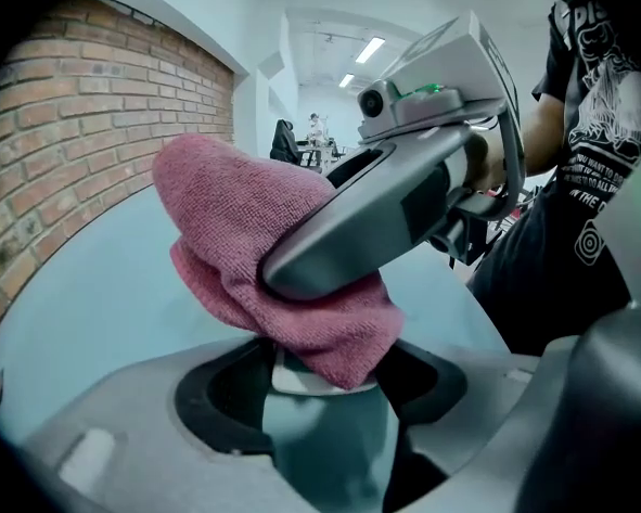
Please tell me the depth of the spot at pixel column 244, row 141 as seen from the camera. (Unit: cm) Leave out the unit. 112.7
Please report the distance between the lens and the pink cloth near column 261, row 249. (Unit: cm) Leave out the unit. 6.9
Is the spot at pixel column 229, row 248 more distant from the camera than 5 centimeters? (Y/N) Y
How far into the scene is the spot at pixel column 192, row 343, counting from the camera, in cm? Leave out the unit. 9.3
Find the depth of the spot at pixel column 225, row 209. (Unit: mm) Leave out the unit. 62
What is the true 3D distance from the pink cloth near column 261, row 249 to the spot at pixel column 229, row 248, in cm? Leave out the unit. 1.4
